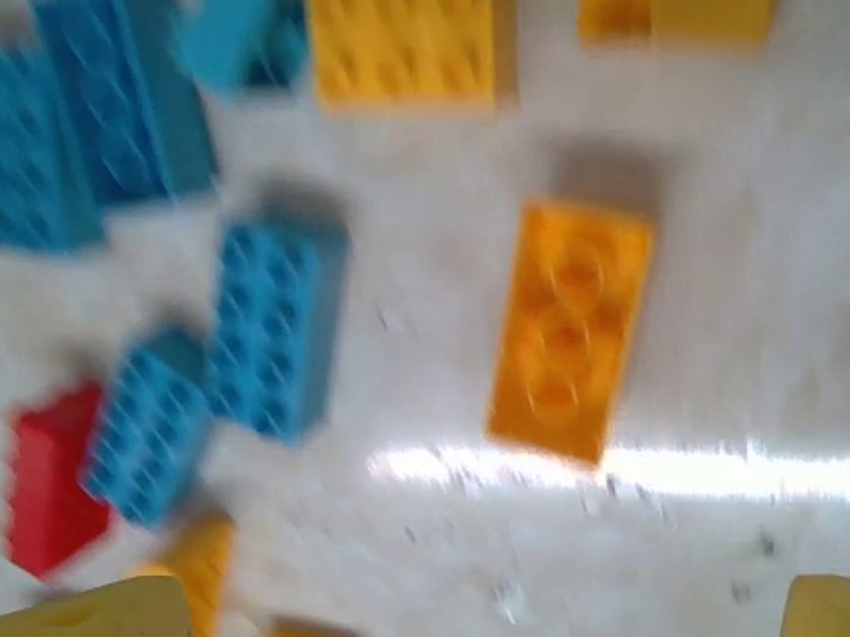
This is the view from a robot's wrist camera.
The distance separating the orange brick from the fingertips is 10.6 cm.
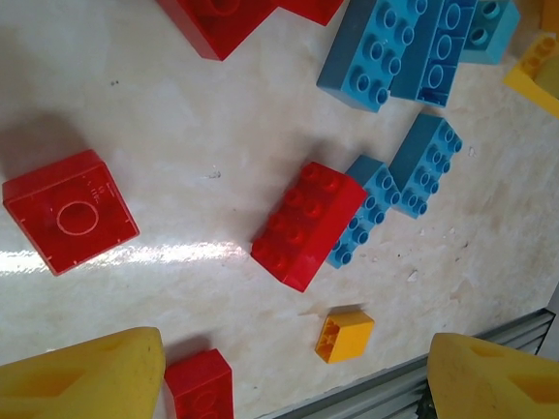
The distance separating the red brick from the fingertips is 10.5 cm.
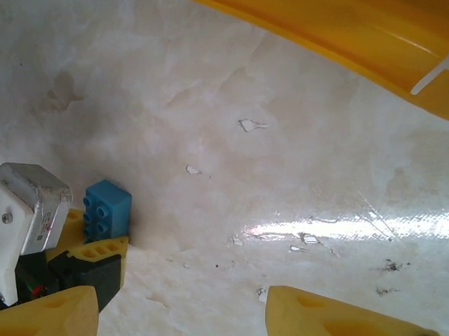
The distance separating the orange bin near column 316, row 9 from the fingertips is 10.2 cm.
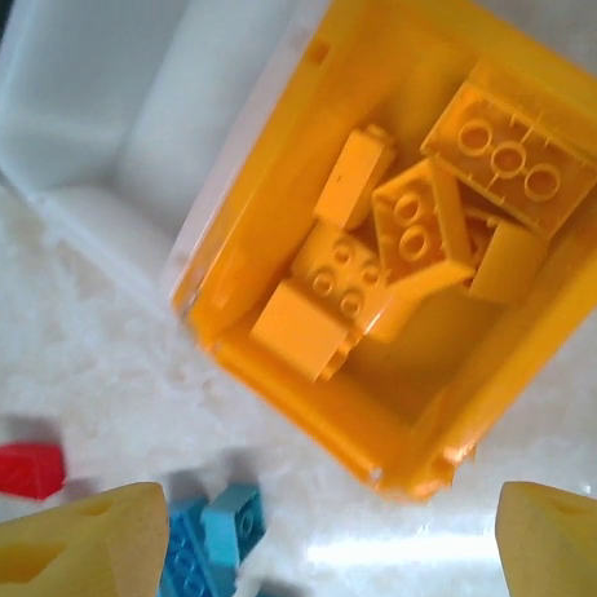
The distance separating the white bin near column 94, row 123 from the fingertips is 24.1 cm.
